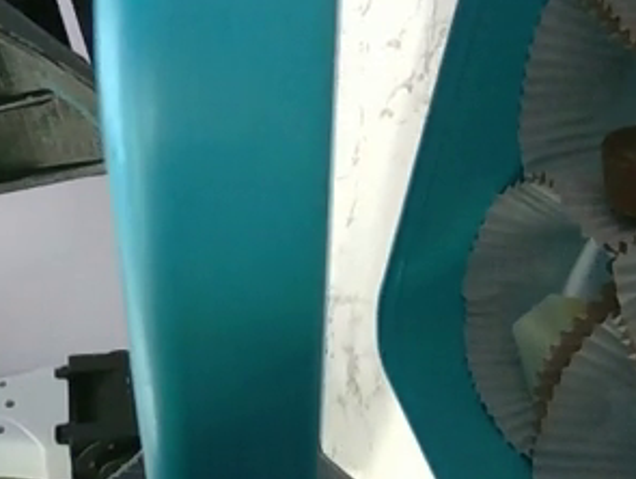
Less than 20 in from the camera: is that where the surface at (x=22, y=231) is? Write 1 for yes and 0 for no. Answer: 0
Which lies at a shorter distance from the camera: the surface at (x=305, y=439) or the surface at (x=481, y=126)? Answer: The surface at (x=305, y=439)
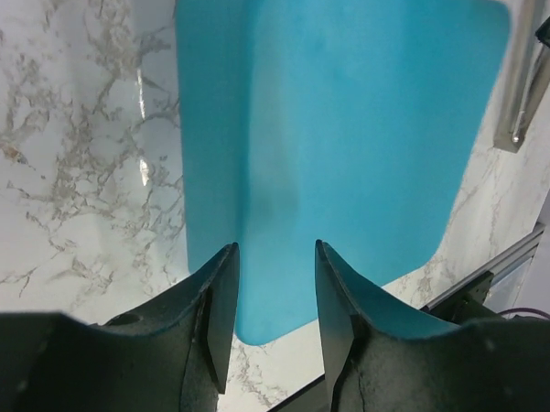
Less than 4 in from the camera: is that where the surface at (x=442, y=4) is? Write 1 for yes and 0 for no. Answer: 0
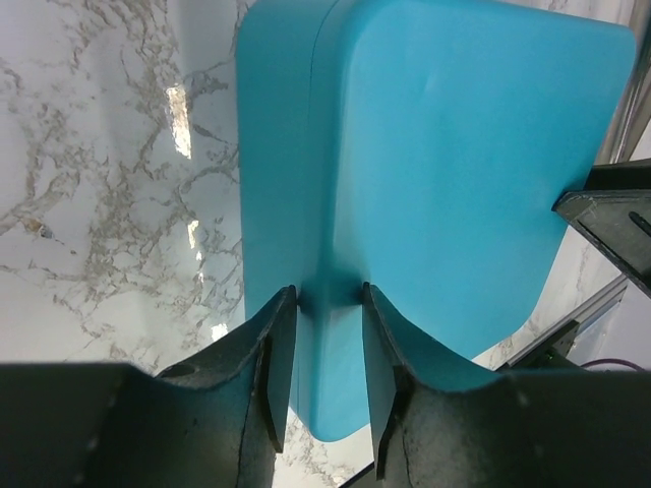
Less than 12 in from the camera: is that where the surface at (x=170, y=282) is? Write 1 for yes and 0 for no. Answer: 1
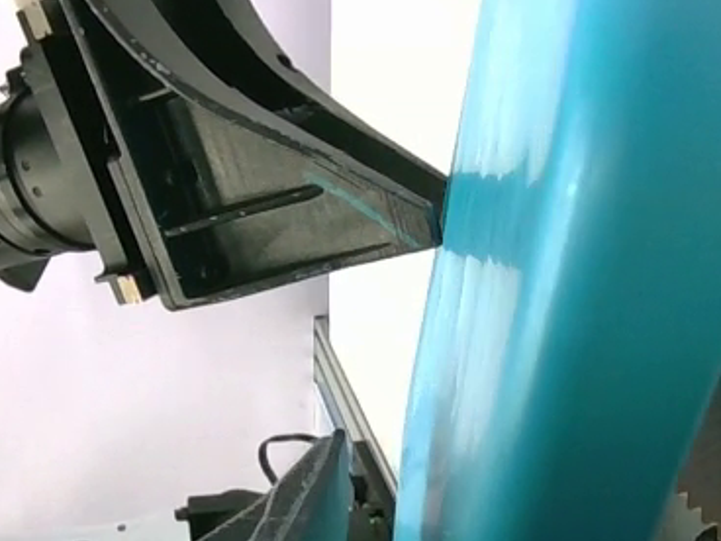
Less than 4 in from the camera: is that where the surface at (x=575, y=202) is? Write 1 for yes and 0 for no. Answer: 1
